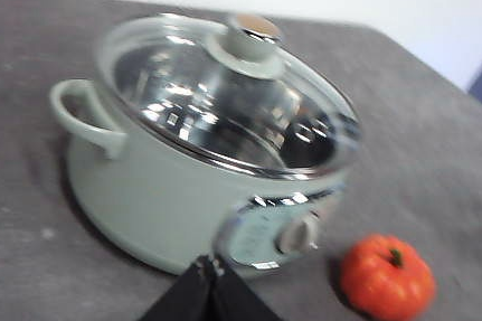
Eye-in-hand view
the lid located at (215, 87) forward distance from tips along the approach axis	341 millimetres.
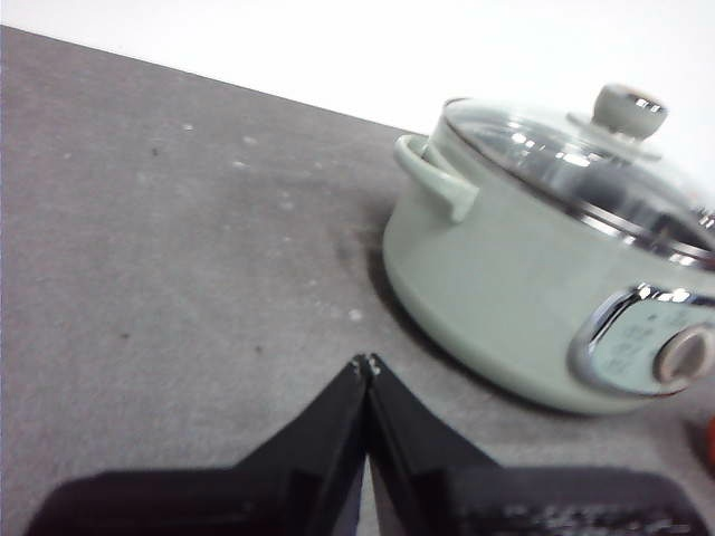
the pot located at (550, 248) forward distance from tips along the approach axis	153 millimetres.
